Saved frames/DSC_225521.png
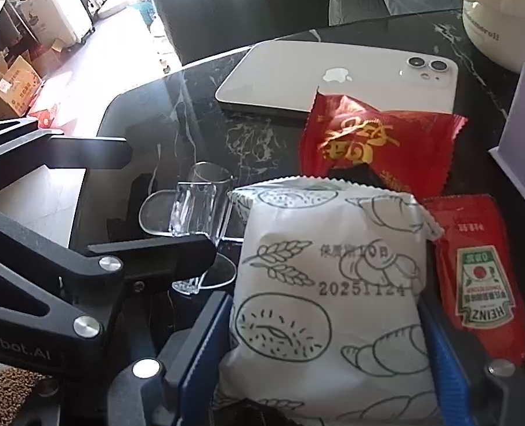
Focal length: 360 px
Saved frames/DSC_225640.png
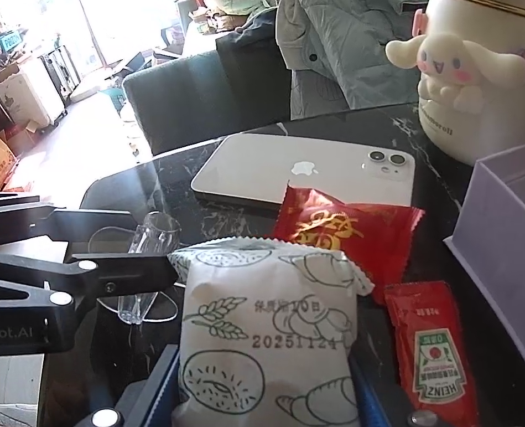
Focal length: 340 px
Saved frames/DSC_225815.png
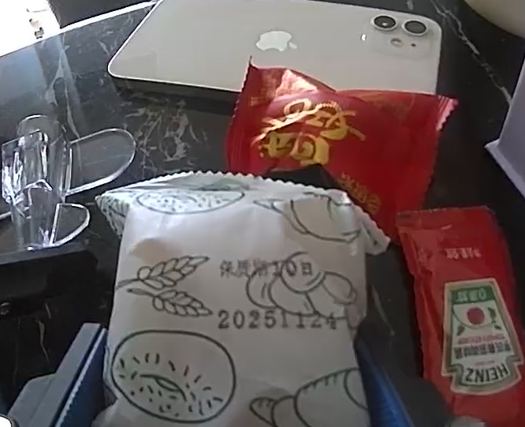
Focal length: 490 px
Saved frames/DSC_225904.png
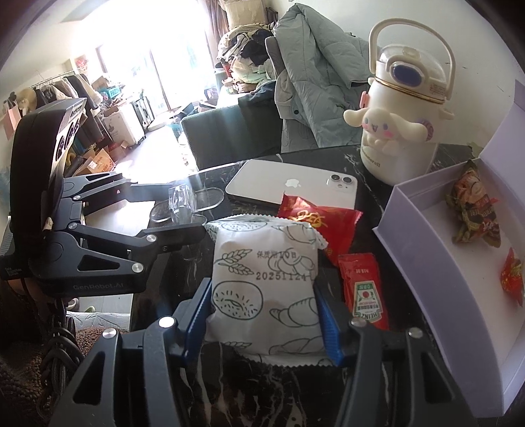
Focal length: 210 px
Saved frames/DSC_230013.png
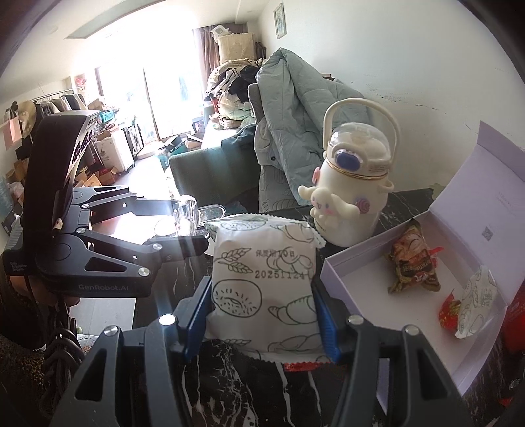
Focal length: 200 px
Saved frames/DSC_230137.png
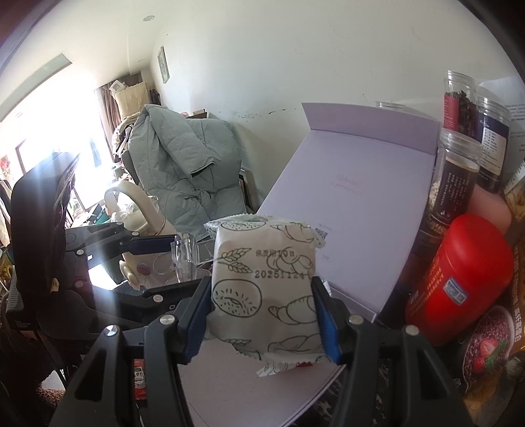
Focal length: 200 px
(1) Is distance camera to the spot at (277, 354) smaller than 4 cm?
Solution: Nope.
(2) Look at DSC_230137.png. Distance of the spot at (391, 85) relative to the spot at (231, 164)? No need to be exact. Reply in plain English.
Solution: 71 cm
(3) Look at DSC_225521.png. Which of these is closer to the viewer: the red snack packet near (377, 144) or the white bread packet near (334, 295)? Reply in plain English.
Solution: Looks like the white bread packet.
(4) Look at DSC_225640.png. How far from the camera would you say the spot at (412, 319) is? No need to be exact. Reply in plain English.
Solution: I'd estimate 14 cm.
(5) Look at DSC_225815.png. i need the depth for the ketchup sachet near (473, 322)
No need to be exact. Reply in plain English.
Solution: That's 13 cm.
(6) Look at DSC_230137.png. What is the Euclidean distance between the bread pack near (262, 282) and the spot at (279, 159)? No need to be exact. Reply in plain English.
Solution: It's about 66 cm.
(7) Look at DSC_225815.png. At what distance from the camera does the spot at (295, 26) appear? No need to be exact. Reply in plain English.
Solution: The camera is 21 cm from the spot at (295, 26).
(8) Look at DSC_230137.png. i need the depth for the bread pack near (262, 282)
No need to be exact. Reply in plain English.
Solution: 10 cm or so.
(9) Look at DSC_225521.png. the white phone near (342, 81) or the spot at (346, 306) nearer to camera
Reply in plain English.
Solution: Pretty sure it's the spot at (346, 306).
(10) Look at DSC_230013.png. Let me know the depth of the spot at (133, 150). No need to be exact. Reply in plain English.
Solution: 275 cm.
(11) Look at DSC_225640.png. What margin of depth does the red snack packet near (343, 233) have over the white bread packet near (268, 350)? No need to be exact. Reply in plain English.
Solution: 6 cm farther.
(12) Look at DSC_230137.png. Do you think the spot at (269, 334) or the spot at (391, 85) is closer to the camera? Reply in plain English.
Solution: the spot at (269, 334)
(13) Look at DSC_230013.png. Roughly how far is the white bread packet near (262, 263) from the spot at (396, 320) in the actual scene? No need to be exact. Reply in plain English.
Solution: Estimated: 21 cm.
